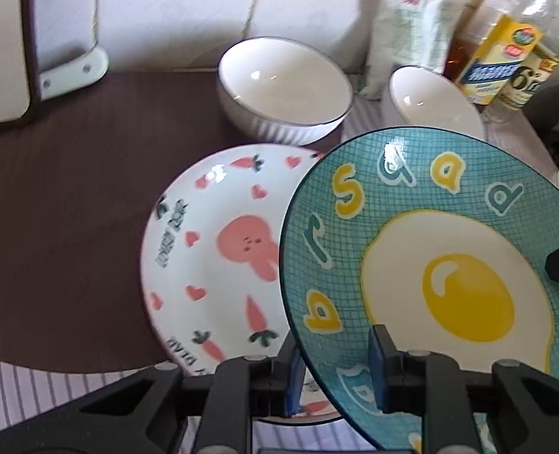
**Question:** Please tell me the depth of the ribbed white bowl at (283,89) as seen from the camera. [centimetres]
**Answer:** Close to 39.9 centimetres.

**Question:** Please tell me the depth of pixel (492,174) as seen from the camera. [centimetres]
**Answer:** Close to 22.5 centimetres.

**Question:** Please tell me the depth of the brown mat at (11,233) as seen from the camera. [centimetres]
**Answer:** Close to 28.3 centimetres.

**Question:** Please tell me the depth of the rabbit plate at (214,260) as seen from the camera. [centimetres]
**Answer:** Close to 30.5 centimetres.

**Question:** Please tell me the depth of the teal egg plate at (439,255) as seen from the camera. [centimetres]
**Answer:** Close to 21.1 centimetres.

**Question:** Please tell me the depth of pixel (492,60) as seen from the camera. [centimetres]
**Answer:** Close to 41.7 centimetres.

